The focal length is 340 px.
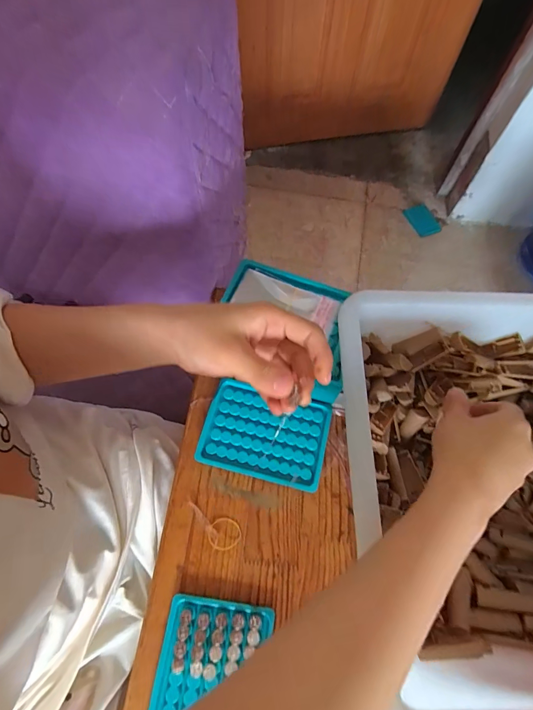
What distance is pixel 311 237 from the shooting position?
1200 millimetres

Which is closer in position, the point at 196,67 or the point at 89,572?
the point at 196,67

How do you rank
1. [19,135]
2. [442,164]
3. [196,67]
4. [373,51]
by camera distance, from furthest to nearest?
[442,164] > [373,51] > [19,135] > [196,67]

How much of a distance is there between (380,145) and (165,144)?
1212mm

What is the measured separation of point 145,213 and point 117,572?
363mm

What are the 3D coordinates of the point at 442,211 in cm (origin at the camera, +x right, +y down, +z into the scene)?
(60.5, -49.2, 118.1)

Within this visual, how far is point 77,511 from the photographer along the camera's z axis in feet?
1.049

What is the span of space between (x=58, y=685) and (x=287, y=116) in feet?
5.029

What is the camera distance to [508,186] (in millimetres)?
1038

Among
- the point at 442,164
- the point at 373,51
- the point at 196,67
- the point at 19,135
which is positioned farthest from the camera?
the point at 442,164

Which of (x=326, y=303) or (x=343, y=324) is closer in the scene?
(x=343, y=324)

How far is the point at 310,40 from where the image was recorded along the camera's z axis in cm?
102.6

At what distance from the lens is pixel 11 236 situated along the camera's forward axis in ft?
1.355

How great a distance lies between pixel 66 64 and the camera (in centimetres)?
27.4

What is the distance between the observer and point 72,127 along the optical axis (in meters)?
0.290

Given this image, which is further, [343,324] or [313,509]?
[313,509]

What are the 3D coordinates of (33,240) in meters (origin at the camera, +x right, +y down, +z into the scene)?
(-0.273, -0.134, 0.412)

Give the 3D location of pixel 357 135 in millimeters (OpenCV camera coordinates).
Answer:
(347, -827, 1310)

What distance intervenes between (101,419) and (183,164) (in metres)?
0.286

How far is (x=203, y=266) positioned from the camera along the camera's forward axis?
42.9 cm

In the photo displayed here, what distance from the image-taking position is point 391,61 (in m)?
1.085

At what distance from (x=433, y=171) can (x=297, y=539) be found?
1377 mm

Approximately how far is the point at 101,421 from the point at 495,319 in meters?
0.433
